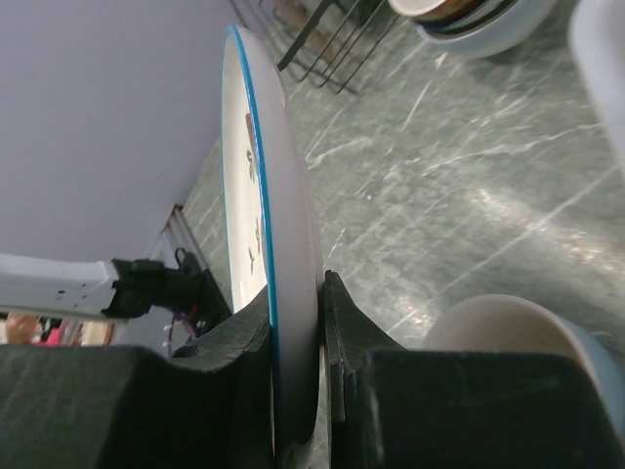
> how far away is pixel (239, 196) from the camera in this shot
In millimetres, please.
I'd estimate 253mm.
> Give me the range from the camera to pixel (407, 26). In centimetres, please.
Around 45.3cm.
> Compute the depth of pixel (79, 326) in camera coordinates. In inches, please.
47.2in or so.
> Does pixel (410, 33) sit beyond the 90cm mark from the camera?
nope
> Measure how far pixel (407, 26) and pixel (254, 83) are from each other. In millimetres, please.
About 421mm.
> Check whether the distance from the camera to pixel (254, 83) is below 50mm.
nope
